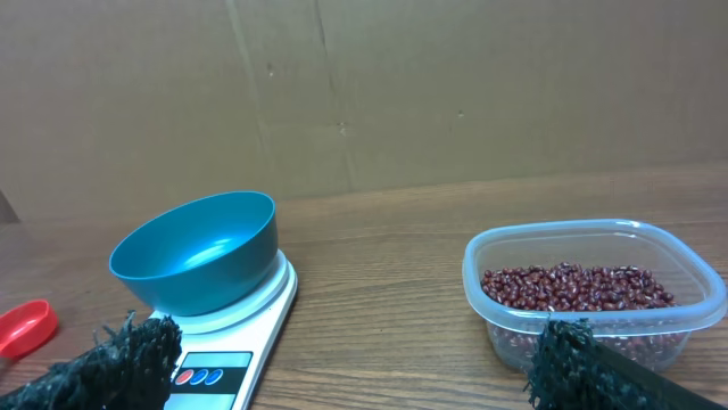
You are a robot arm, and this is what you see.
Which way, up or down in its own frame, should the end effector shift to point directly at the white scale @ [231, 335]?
down
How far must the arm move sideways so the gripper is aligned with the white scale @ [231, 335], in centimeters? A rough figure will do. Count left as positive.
12
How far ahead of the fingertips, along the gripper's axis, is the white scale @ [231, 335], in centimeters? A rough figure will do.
19
